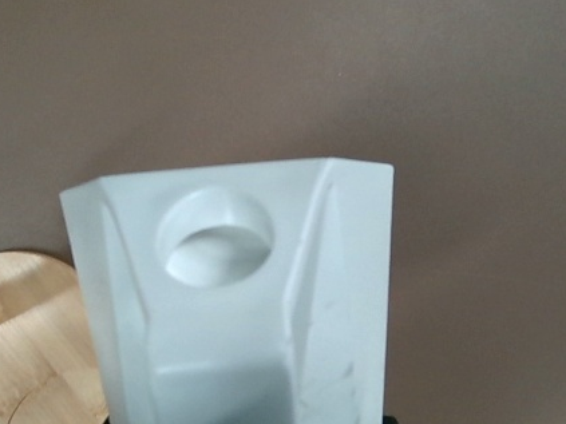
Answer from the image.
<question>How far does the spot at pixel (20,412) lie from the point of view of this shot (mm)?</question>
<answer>328 millimeters</answer>
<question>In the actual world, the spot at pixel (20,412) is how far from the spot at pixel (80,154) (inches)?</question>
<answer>6.9 inches</answer>
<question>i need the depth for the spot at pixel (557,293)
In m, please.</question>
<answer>0.401 meters</answer>
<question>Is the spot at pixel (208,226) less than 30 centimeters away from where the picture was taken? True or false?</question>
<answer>True</answer>
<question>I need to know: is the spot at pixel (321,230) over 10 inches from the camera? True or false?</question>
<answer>False</answer>
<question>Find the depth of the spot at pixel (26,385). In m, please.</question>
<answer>0.328 meters</answer>
